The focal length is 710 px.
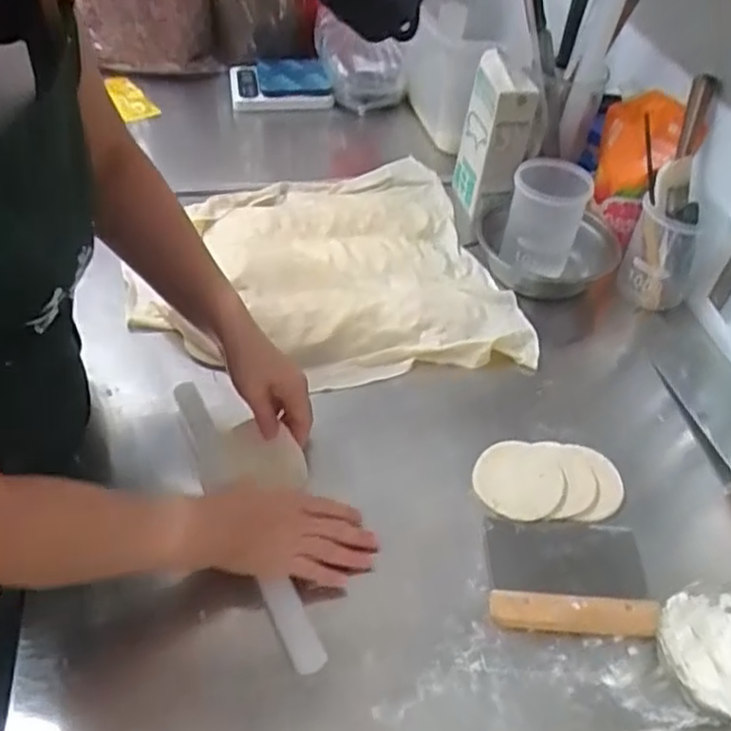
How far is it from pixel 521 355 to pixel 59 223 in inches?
21.56

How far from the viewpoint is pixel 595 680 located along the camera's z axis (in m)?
0.594

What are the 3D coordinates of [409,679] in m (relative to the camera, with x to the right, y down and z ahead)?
(0.036, 0.257, 0.583)

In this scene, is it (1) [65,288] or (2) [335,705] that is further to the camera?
(2) [335,705]

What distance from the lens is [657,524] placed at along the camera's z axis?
0.939 meters

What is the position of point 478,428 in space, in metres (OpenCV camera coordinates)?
(0.127, 0.071, 0.795)

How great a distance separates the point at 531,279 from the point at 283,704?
1.924 ft

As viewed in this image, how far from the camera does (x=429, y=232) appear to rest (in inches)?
38.91

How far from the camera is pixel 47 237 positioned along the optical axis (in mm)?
464

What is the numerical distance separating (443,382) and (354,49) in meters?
0.653

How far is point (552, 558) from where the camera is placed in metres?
0.661

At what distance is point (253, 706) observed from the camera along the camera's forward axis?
58.3 cm

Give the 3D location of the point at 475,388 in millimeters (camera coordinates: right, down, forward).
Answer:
(126, 27, 817)

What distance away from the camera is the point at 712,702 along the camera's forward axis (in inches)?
21.41

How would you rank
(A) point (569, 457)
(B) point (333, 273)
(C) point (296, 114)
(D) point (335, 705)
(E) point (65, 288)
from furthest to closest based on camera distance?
(C) point (296, 114) > (B) point (333, 273) > (A) point (569, 457) > (D) point (335, 705) > (E) point (65, 288)

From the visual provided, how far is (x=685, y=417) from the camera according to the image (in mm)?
928

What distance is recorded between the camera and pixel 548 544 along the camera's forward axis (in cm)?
67.1

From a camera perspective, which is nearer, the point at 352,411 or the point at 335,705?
the point at 335,705

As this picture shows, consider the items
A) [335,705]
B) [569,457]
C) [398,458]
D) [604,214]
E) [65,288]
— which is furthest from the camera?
[604,214]

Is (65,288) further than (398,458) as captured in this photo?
No

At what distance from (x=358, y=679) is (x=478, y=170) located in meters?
0.685

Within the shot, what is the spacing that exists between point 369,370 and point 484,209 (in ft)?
1.083

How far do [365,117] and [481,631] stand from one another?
902mm
